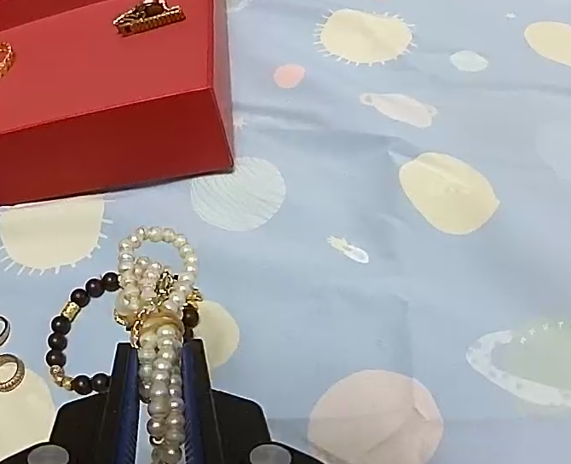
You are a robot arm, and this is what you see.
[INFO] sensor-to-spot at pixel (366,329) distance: 20.2 cm
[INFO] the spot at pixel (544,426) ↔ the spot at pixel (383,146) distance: 15.1 cm
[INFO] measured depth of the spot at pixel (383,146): 25.8 cm
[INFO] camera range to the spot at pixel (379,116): 27.3 cm
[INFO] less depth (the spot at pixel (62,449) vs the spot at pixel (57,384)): The spot at pixel (62,449)
